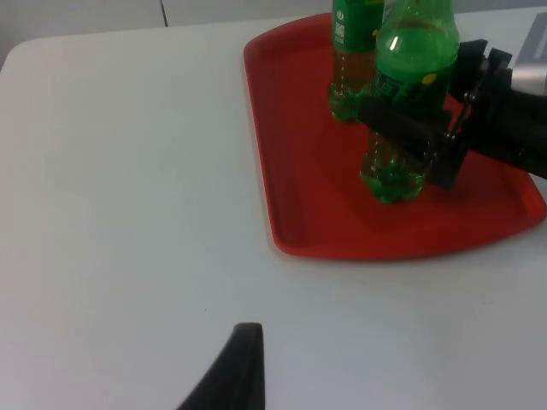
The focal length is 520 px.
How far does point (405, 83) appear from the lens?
398mm

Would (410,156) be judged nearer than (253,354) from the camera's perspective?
No

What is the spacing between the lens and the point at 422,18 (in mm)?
385

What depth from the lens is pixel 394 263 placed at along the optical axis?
0.467 meters

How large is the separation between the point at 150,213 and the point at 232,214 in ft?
0.262

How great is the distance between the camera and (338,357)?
1.354 ft

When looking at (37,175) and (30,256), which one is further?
(37,175)

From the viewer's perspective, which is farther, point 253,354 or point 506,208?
point 506,208

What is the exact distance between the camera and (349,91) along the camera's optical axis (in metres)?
0.556

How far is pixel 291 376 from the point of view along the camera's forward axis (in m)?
0.404

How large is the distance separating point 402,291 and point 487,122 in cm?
15.4

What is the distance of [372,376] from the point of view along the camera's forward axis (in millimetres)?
403

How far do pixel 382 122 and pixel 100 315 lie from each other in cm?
28.7

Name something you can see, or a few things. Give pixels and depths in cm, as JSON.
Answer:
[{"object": "bottle", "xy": [410, 69], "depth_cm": 38.9}]

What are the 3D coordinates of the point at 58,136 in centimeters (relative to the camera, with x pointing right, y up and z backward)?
(-24.3, 8.7, -59.0)

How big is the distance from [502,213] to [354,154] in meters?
0.155

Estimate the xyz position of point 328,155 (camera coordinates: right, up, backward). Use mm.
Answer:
(55, 62, -554)

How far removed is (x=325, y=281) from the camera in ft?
1.502
